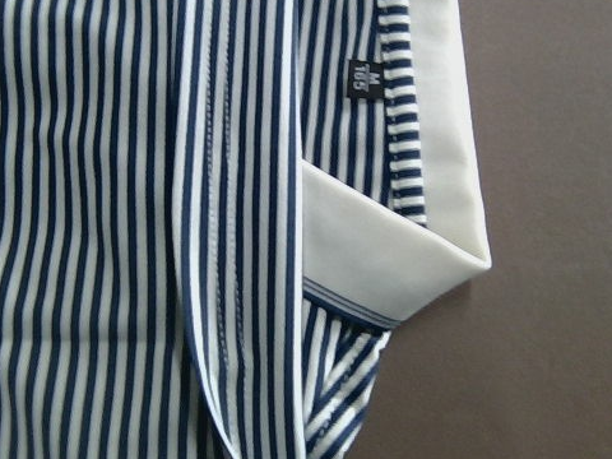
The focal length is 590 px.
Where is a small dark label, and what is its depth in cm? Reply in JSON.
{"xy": [364, 86], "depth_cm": 21.4}
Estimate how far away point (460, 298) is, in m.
0.21
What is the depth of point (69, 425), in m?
0.19
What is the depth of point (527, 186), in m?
0.22
